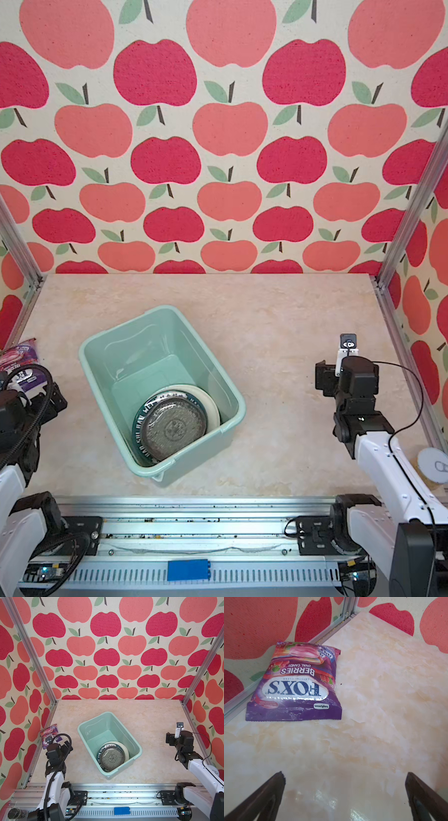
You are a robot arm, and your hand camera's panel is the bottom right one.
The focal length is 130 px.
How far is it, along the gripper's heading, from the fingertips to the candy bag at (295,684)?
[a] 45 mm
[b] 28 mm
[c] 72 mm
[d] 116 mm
[d]
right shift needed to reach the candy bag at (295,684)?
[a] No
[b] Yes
[a]
